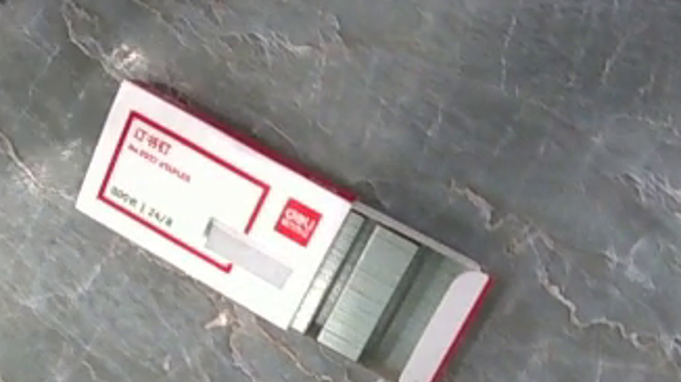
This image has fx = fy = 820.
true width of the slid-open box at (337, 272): 39 millimeters
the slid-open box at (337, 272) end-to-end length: 108 millimeters
